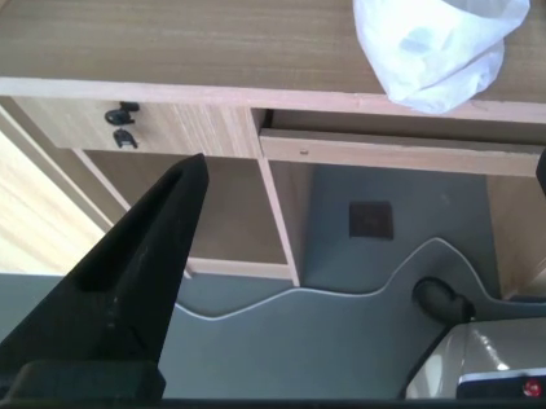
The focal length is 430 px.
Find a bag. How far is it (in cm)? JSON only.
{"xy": [432, 31], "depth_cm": 35.8}
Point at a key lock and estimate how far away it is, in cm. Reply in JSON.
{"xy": [117, 117], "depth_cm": 49.4}
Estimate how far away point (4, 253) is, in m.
0.910
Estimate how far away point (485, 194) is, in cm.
119.9
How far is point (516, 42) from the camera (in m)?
0.493
